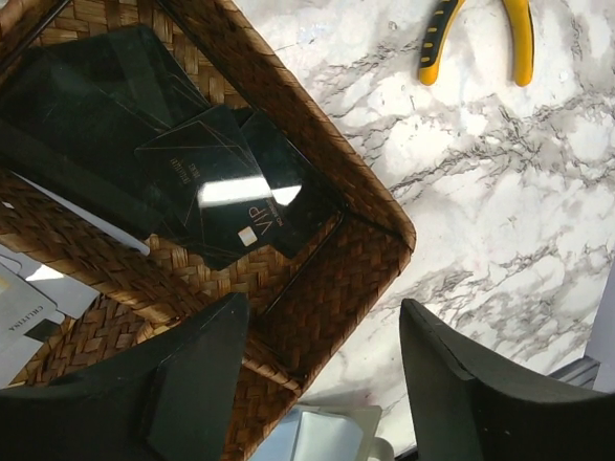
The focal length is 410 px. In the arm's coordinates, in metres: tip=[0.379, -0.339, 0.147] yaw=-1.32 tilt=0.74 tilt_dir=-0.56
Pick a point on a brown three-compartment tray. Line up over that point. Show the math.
Brown three-compartment tray: pixel (309, 299)
Going straight down, the gripper lands at: (216, 224)
Gap right in the image ≈ 0.047 m
Gap up in the image ≈ -0.052 m
Image right, in the arm's axes = (cos(yaw), sin(yaw)) = (cos(-1.32), sin(-1.32)) = (0.248, -0.969)
Image up, in the arm's axes = (-sin(yaw), cos(yaw)) = (0.969, 0.248)
Move = gap right × image right + gap up × image up = 0.047 × (0.248, -0.969) + (-0.052) × (0.969, 0.248) = (-0.039, -0.058) m
New position = tip + move = (0.379, -0.339) + (-0.039, -0.058) = (0.340, -0.397) m
Distance to move = √((-0.039)² + (-0.058)²) = 0.070 m
Already lined up (within 0.02 m)? 0.070 ≥ 0.02, so no
